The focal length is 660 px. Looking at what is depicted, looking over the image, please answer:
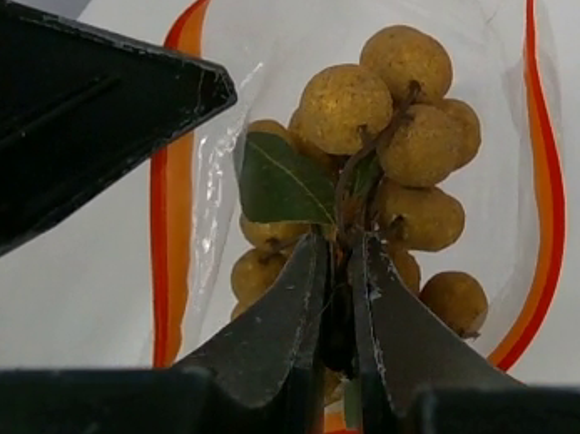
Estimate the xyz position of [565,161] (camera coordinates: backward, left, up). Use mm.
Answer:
(-368, -161, 32)

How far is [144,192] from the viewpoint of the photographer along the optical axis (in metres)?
0.513

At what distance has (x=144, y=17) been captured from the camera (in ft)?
1.965

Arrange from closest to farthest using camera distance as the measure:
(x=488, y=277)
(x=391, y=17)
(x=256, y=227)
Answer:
1. (x=256, y=227)
2. (x=488, y=277)
3. (x=391, y=17)

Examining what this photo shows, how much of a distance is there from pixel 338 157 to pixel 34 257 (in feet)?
1.379

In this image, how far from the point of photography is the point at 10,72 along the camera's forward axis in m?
0.164

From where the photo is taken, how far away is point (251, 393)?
0.068 metres

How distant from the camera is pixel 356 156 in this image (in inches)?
6.79

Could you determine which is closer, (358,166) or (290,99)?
(358,166)

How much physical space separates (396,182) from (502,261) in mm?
209

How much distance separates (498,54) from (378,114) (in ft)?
0.929

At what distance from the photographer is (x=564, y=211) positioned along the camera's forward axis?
14.11 inches

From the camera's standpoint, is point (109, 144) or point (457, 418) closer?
point (457, 418)

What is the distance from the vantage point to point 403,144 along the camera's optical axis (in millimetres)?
173

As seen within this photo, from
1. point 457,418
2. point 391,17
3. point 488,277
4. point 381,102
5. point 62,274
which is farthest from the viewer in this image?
point 62,274

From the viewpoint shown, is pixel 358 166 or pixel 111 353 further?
pixel 111 353

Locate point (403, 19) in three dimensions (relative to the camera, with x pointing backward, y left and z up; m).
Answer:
(-0.463, -0.083, 0.145)

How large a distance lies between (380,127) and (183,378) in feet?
0.471

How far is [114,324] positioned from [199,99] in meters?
0.319

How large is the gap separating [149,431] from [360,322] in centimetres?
6.4

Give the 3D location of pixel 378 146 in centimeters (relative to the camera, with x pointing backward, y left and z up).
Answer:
(-17.6, -2.4, 1.9)

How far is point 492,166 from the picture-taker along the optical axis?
0.391 meters

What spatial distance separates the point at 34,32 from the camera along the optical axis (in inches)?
6.57
